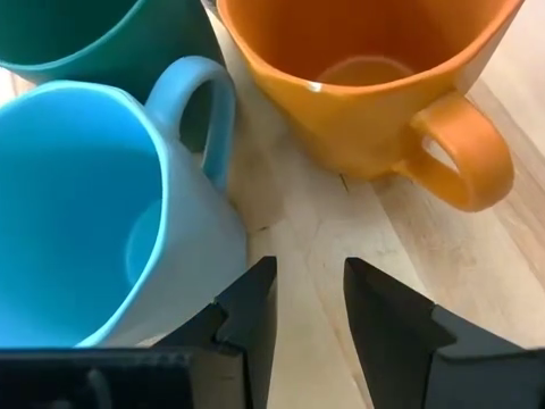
depth from camera for the light blue mug at pixel (59, 216)
[millimeters] No need to be exact. Return JSON. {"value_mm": 160}
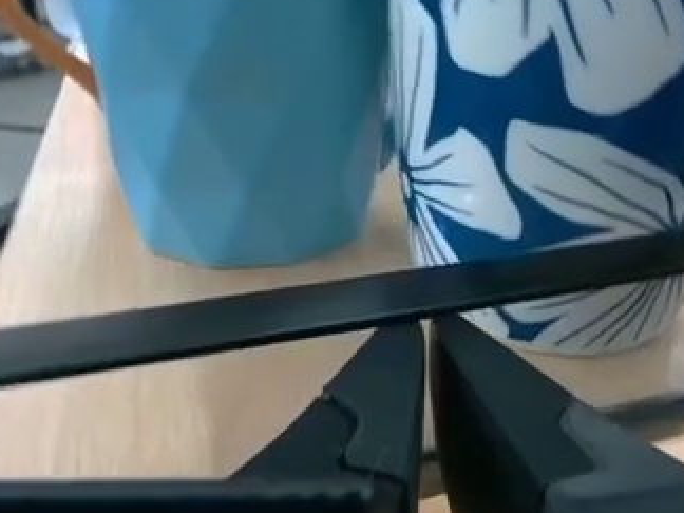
depth from camera for the tall glossy blue flower-print mug at pixel (590, 66)
[millimeters] No need to be exact. Return JSON. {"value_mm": 124}
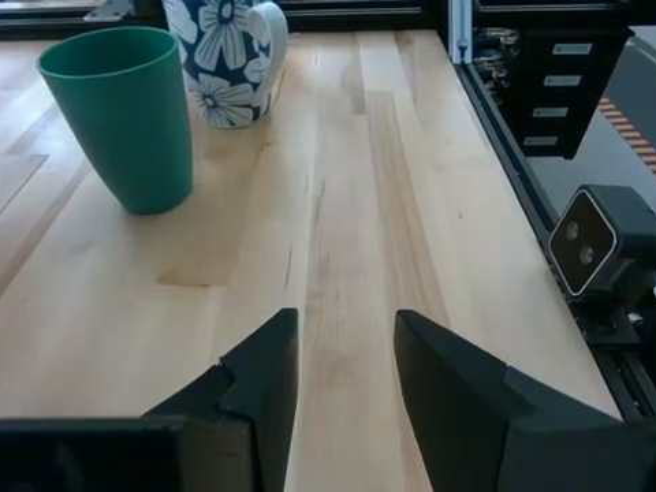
depth from camera for the black frame rail at pixel (522, 163)
[millimeters] No need to be exact. Return JSON. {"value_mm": 343}
